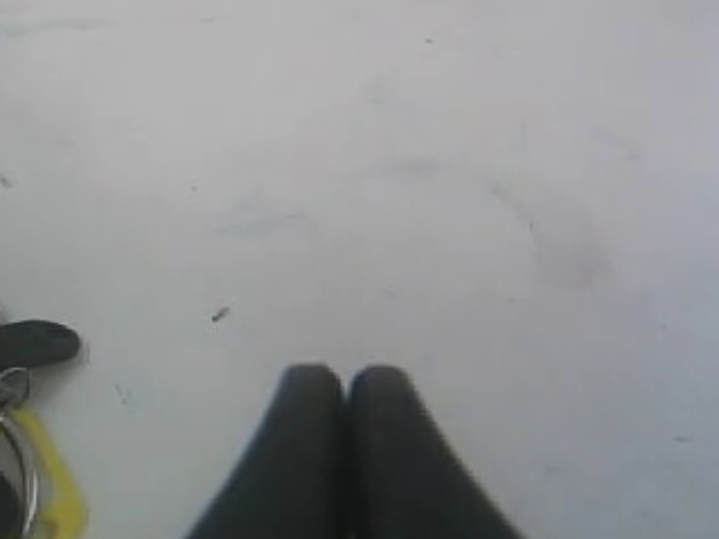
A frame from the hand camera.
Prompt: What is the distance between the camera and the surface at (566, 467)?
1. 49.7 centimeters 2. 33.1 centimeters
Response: 2.

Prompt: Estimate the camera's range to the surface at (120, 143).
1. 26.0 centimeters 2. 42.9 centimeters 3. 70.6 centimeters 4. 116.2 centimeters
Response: 2.

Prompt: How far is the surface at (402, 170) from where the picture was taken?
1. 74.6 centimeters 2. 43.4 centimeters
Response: 2.

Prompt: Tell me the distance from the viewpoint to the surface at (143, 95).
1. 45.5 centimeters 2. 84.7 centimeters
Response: 1.

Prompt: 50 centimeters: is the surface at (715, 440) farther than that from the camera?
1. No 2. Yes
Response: 1.

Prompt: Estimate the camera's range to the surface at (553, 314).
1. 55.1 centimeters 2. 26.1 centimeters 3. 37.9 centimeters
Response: 3.

